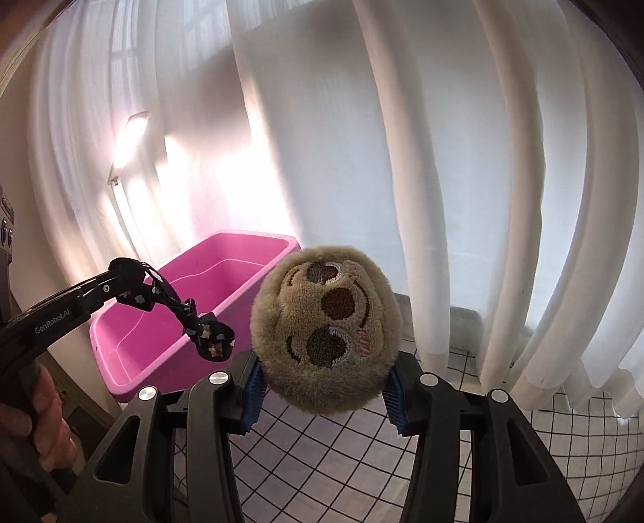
Compared with the tan plush sloth keychain seen at column 325, row 338, is the black grid seen at column 342, row 463 closer to the camera? Answer: no
Find the depth of point column 482, row 214. [millimeters] A rough figure will do. Reply in plain English. Answer: That's 263 millimetres.
Of point column 351, row 186 and point column 432, row 420, which has the smaller depth? Reply in plain English. Answer: Looks like point column 432, row 420.
How far is point column 235, row 374 from where the picture was taken? [millimeters] A rough figure will do. Reply in plain English. Answer: Approximately 83 millimetres.
Tell me: point column 191, row 230 or point column 164, row 398, which is nearer the camera? Reply in plain English. Answer: The closer one is point column 164, row 398.
what is distance of point column 464, row 321 to the camera
[millimeters] A rough figure will do. Reply in plain English. Answer: 349 millimetres from the camera.
